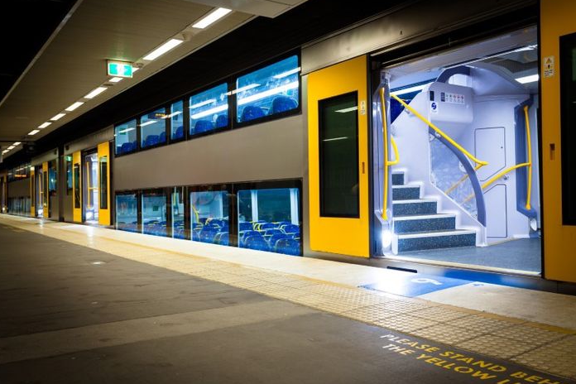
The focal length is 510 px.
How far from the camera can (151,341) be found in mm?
3649

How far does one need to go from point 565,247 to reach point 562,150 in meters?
0.90

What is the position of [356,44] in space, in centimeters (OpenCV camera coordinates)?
(94, -204, 705)

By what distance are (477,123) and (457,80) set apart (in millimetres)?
911

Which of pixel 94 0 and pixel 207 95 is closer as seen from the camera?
pixel 94 0

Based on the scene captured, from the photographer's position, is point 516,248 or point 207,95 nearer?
point 516,248

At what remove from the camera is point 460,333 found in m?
3.67

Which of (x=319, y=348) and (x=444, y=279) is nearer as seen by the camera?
(x=319, y=348)

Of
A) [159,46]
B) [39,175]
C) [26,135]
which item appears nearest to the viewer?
[159,46]

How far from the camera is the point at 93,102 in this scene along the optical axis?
14071 mm

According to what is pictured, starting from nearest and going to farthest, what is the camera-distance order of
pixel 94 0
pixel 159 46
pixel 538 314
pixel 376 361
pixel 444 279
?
pixel 376 361, pixel 538 314, pixel 444 279, pixel 94 0, pixel 159 46

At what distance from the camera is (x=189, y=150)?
1162 cm

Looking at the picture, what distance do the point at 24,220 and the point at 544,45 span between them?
81.5ft

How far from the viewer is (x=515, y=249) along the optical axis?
24.8ft

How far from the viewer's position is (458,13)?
18.4 feet

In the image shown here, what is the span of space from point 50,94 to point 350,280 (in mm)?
10435

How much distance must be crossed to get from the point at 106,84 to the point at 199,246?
15.2ft

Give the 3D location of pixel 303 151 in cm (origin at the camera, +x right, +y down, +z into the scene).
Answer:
(25, -66, 818)

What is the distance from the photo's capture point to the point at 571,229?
4.64 meters

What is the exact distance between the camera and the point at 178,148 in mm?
12103

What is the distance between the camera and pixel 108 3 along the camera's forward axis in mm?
6900

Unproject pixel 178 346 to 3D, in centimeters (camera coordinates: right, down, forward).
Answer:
(-76, 106, 351)

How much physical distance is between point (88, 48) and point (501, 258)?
7.58 meters
